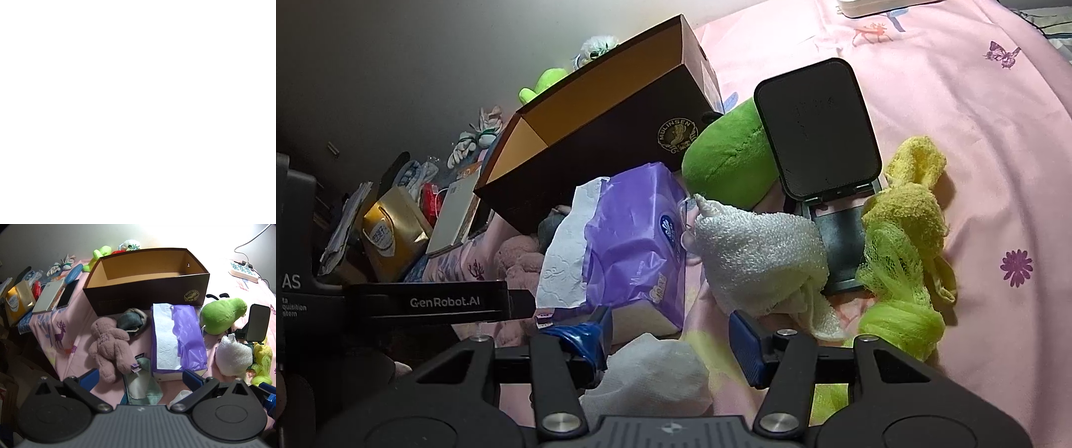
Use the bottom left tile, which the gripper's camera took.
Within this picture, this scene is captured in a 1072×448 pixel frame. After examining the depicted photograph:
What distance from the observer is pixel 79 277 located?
54.3cm

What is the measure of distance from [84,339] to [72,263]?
660 mm

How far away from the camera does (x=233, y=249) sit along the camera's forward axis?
44.8 cm

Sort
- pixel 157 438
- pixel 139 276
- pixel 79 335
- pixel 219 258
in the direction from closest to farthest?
pixel 157 438 < pixel 79 335 < pixel 139 276 < pixel 219 258

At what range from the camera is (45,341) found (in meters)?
0.460

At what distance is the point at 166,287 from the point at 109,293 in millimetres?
136

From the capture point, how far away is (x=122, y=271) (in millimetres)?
445

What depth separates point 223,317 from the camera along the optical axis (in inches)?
9.36

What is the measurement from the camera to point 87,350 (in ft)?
1.030

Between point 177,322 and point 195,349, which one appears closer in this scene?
point 195,349

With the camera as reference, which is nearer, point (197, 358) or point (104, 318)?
point (197, 358)

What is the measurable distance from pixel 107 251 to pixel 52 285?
0.358 m

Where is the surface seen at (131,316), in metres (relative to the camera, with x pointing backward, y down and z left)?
(-0.286, -0.051, 0.024)

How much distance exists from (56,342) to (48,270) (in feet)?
2.125

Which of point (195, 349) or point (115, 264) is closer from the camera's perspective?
point (195, 349)

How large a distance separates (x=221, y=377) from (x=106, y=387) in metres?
0.247

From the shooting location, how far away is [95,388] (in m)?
0.258

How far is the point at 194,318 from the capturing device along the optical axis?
0.252 metres

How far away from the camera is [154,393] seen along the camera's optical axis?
0.207 m

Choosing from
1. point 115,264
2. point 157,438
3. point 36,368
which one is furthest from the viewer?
point 36,368

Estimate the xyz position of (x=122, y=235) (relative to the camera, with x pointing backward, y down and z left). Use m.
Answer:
(-0.524, -0.563, 0.107)

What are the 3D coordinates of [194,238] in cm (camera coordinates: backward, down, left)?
(-47.8, -52.8, -27.0)

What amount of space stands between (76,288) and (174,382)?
21.22 inches
